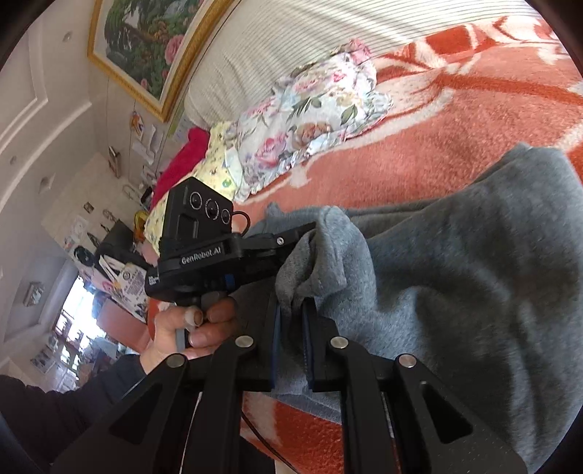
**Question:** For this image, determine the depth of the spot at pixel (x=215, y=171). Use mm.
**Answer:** ~607 millimeters

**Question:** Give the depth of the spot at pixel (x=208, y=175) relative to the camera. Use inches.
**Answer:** ~24.0 inches

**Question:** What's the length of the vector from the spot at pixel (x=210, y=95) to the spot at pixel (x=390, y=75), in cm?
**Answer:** ~57.7 centimeters

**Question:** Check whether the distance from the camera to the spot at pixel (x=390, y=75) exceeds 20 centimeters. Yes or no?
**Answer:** Yes

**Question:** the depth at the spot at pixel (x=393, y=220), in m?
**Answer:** ~0.180 meters

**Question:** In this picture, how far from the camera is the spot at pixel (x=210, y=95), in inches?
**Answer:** ~24.6 inches

